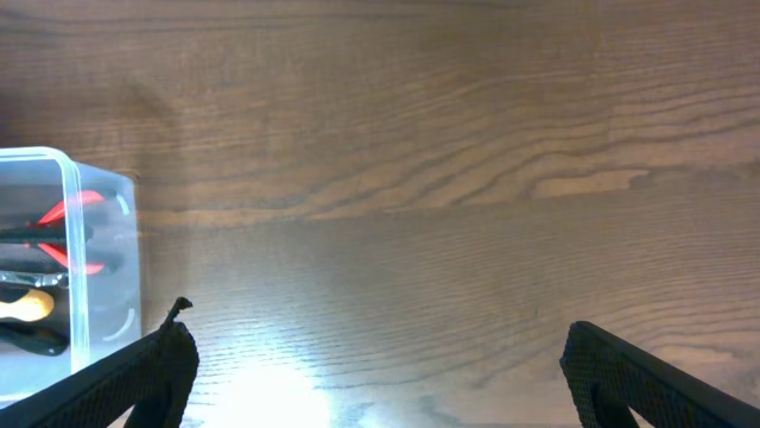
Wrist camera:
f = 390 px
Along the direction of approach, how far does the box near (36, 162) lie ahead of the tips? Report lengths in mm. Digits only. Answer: 195
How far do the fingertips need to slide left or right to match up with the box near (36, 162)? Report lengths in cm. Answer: 25 left
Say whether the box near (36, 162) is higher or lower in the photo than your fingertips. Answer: higher
